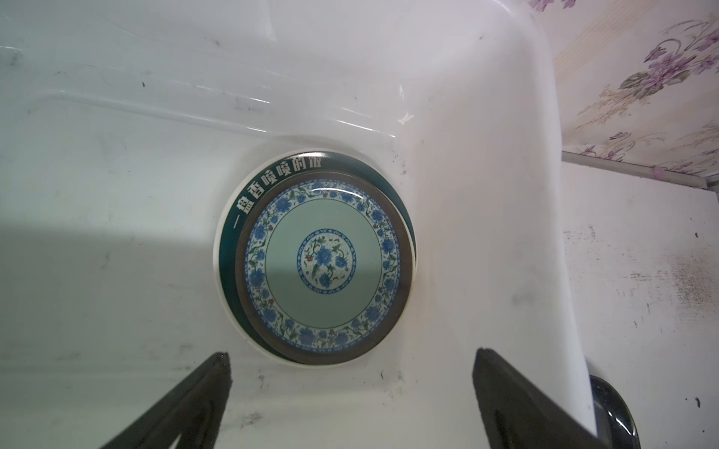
If the image were mirrored left to right before planning, on which side, right or left, would the larger teal-rimmed plate at (233,217) appear?
right

Nudging the larger teal-rimmed plate at (233,217) so it sits nearer the image's vertical centre line means moving it which way, right or left?
right

